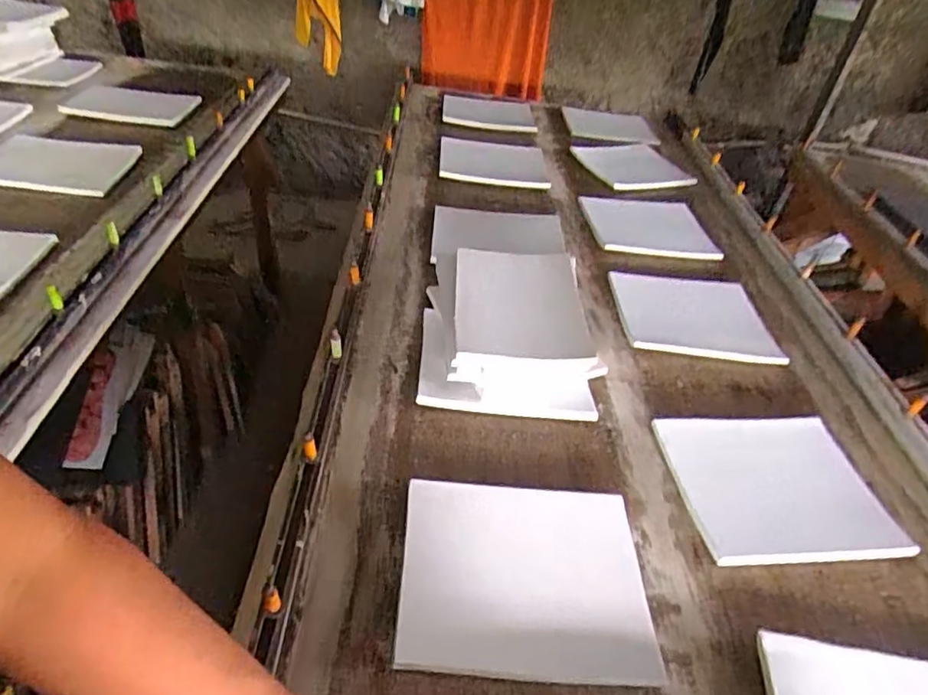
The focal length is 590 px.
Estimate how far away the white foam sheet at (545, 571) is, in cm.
67.4
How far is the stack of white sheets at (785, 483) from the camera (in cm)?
80.6
